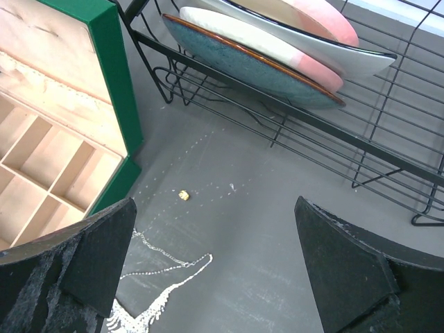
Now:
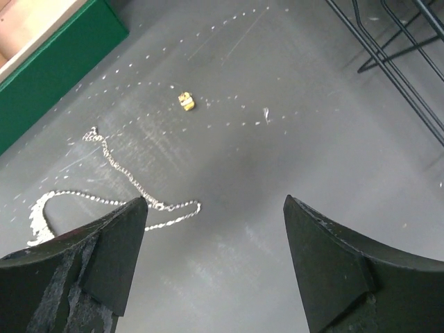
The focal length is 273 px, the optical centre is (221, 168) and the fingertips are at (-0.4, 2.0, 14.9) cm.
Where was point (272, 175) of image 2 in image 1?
[250, 220]
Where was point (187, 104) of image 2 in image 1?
[184, 196]
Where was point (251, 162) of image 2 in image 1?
[234, 218]
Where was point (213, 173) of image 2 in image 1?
[213, 232]
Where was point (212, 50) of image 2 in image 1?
[190, 163]
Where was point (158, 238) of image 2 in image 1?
[191, 287]
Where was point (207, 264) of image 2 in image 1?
[228, 295]
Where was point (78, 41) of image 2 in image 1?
[119, 183]
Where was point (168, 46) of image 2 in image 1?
[165, 169]
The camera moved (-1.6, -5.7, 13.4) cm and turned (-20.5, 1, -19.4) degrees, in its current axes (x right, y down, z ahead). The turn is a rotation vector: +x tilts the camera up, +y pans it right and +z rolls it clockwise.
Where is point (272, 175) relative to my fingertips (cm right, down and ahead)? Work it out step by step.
Match in image 1: (250, 220)
Lens distortion: small
Corrected for the turn = (250, 220) rotated by (20.5, -1, 19.4) degrees = (243, 129)
Shift in y = 129 - 175 = -46 px
Pixels from centre = 129 - 168 = -39 px
Depth = (focal length · move down - pixels from centre · move ahead) / shift = (273 · (-5.7) - (-39) · 13.4) / (-46) = (-1556.1 - (-522.6)) / (-46) = -1033.5 / (-46) = 22.5 cm
Right of the camera = (x - centre x) · depth / focal length = (272 - 221) · 22.5 / 273 = 4.2 cm
Down from the camera = (y - centre y) · depth / focal length = (175 - 168) · 22.5 / 273 = 0.6 cm
From the fingertips = (right, down, depth) - fingertips = (4.2, 0.6, 22.5) - (-0.4, 2.0, 14.9) = (4.6, -1.4, 7.6) cm
Between the fingers? no
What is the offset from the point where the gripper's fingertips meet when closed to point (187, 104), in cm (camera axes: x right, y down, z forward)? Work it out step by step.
Match in image 1: (184, 196)
Lens distortion: small, but the parallax is too slight for a reliable depth
Estimated depth ≈ 22.0 cm
Right of the camera = (x - centre x) · depth / focal length = (187 - 221) · 22.0 / 273 = -2.7 cm
Down from the camera = (y - centre y) · depth / focal length = (104 - 168) · 22.0 / 273 = -5.2 cm
From the fingertips = (right, down, depth) - fingertips = (-2.7, -5.2, 22.0) - (-0.4, 2.0, 14.9) = (-2.3, -7.2, 7.1) cm
Between the fingers? no
